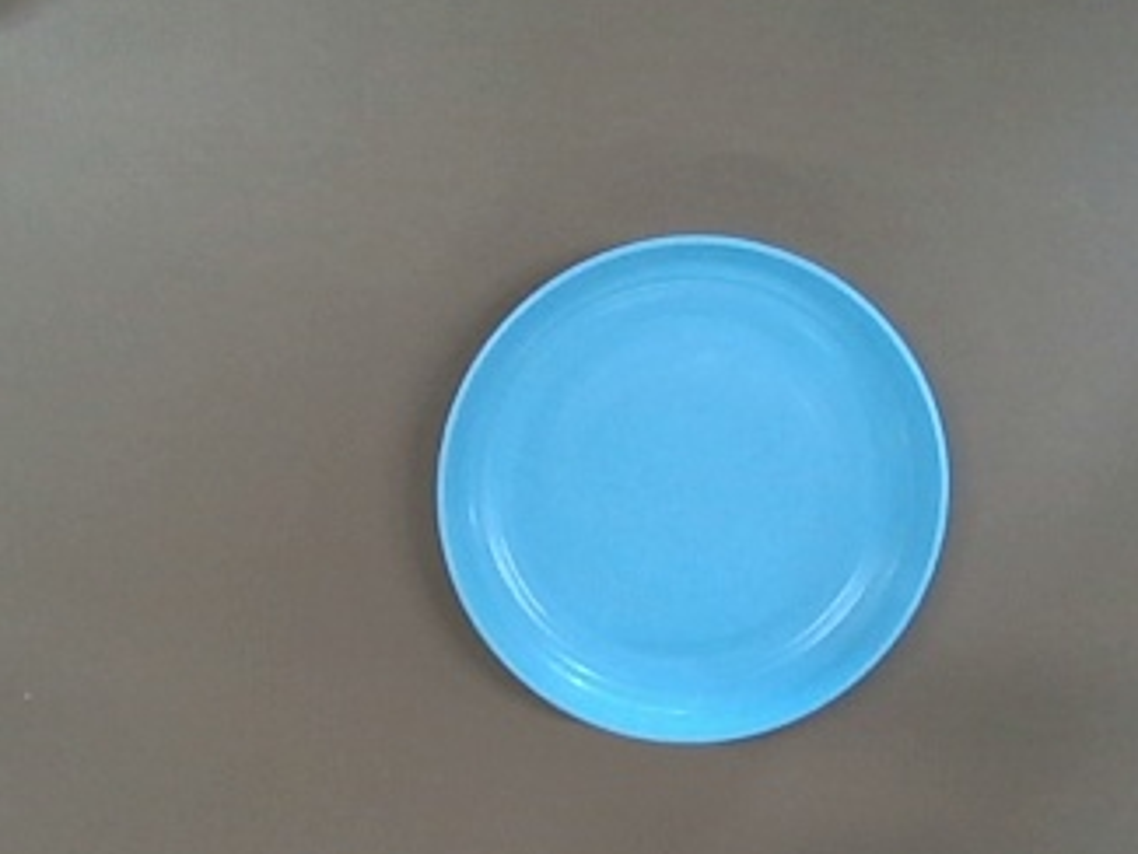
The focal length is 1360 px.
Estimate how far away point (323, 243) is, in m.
0.530
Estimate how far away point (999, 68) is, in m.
0.517
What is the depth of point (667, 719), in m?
0.551
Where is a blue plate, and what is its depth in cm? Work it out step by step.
Pixel: (691, 456)
Edges: (439, 490), (947, 490)
Apparent span = 947 - 439 = 508 px
Real span ≈ 19.9 cm
Depth = focal length × real span / apparent span = 1360 × 19.9 / 508 = 53.3 cm
